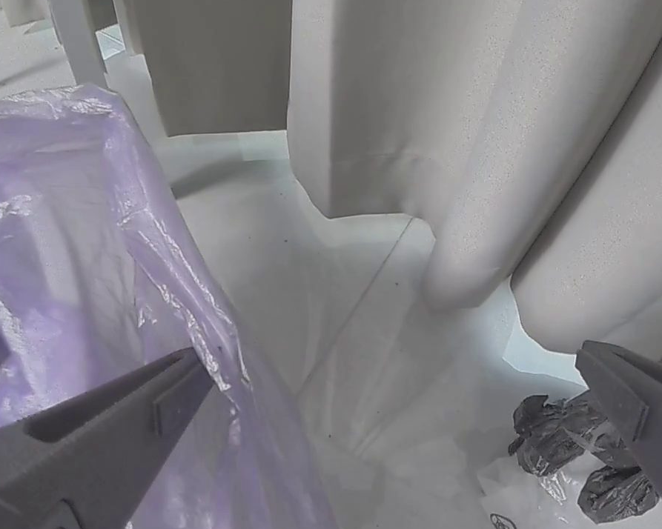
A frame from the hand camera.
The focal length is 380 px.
Measured from the camera, the farther of the spot at (x=539, y=268) and the spot at (x=622, y=294) is the spot at (x=539, y=268).
Of the spot at (x=376, y=308) and the spot at (x=551, y=56), the camera is closer to the spot at (x=551, y=56).
Out of the spot at (x=484, y=50) and the spot at (x=379, y=148), the one further from the camera is the spot at (x=379, y=148).
Looking through the camera, the spot at (x=650, y=156) is about 0.15 m away.
As the crow flies, the spot at (x=376, y=308) to the spot at (x=379, y=148) is 0.15 m.
